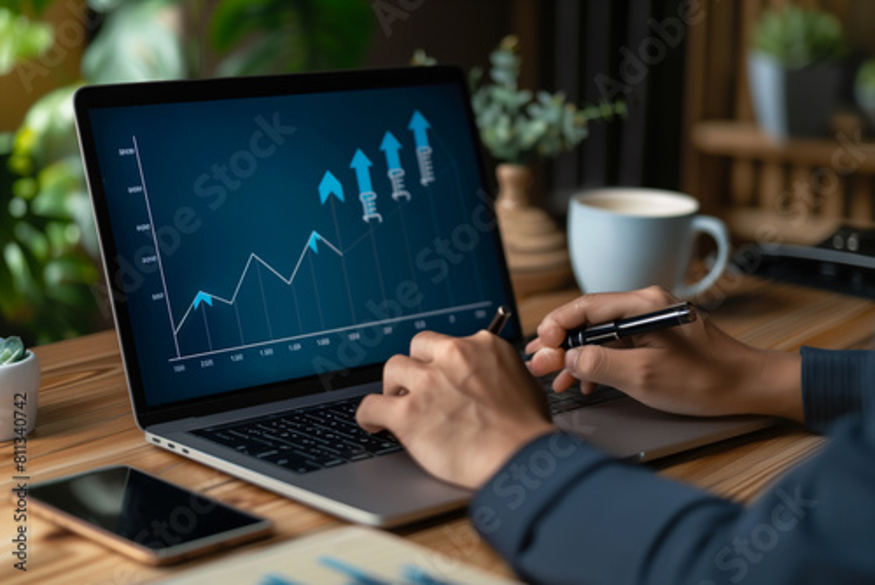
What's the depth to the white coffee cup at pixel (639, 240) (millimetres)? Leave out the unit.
1129
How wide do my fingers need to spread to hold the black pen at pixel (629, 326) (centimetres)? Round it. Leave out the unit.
1
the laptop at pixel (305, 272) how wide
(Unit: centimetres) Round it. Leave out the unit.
29
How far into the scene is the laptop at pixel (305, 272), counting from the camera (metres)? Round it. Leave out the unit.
0.97
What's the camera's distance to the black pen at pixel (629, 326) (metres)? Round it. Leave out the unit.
0.92
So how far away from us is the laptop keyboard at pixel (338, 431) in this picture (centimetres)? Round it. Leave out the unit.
88
